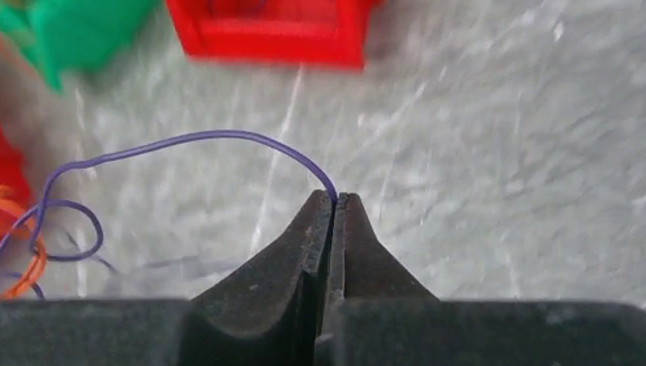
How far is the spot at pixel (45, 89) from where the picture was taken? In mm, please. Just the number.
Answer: 443
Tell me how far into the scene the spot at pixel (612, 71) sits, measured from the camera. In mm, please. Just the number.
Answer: 308
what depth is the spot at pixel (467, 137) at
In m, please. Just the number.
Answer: 0.331
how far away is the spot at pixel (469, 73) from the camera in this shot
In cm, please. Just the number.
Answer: 33.5
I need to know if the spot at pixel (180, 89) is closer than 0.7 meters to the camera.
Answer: Yep
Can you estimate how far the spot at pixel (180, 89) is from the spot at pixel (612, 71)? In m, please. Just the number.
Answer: 0.281
